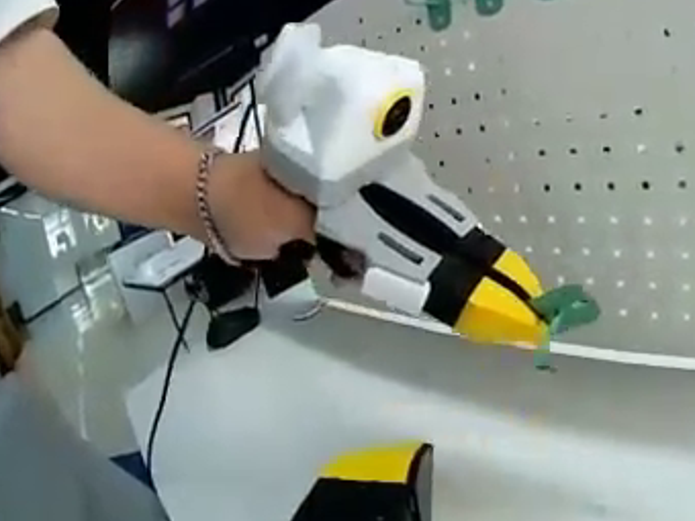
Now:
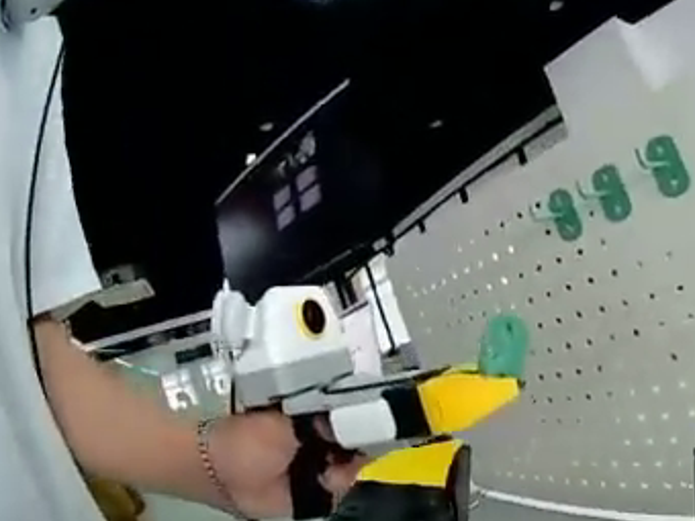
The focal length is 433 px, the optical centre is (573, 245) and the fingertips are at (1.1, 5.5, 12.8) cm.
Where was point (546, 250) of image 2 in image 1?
[412, 38]
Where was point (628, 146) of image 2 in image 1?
out of view
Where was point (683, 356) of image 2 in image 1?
[526, 158]
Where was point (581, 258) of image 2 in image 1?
[444, 47]
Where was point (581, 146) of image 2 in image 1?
out of view
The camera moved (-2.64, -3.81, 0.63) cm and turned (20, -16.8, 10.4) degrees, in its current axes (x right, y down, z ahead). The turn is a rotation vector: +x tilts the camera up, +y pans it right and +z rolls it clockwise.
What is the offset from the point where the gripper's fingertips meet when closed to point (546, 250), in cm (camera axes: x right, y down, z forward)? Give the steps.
Same point in image 1: (412, 38)
Lens distortion: too large to triangulate
Depth by eye ~ 38.6 cm
Right of the camera = (x - centre x) * depth / focal length = (546 - 573) * 38.6 / 433 = -2.4 cm
Down from the camera = (y - centre y) * depth / focal length = (250 - 245) * 38.6 / 433 = 0.4 cm
From the fingertips = (right, down, depth) - fingertips = (-2.4, 0.4, 38.6) - (1.1, 5.5, 12.8) = (-3.5, -5.1, 25.8) cm
Between the fingers? no
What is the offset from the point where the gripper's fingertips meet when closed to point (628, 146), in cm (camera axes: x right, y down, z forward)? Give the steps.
Same point in image 1: out of view, so can't triangulate
Depth by eye ~ 31.9 cm
Right of the camera ~ 4.1 cm
Down from the camera ~ -7.5 cm
From the fingertips = (right, down, depth) - fingertips = (4.1, -7.5, 31.9) - (1.1, 5.5, 12.8) = (3.0, -13.0, 19.1) cm
Between the fingers? no
